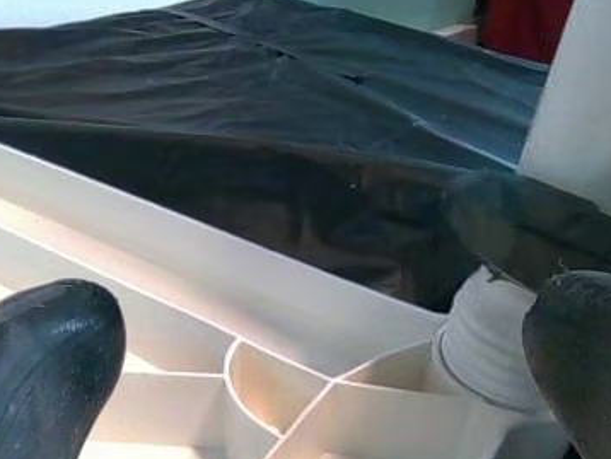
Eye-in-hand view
In the depth comparison of point (400,441) and point (149,239), the closer one is point (400,441).
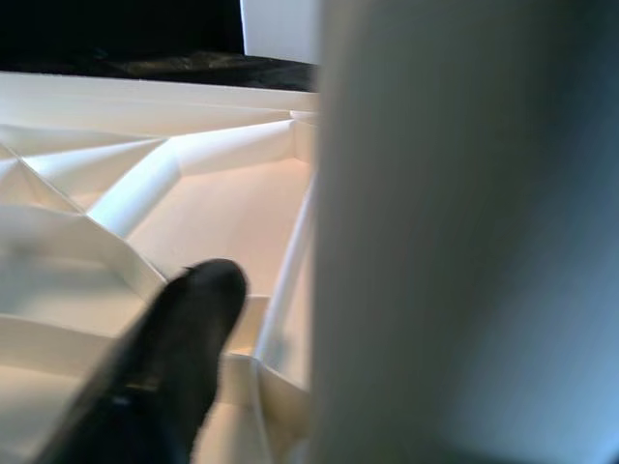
In the depth comparison of point (380,200) and point (258,97), the closer one is point (380,200).
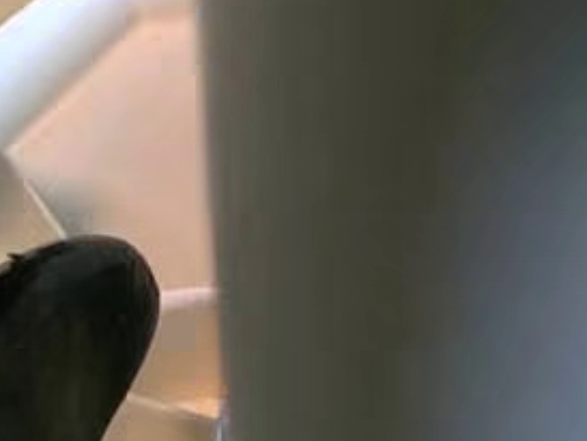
In the depth comparison of point (119,272) and point (56,117), the closer one is point (119,272).
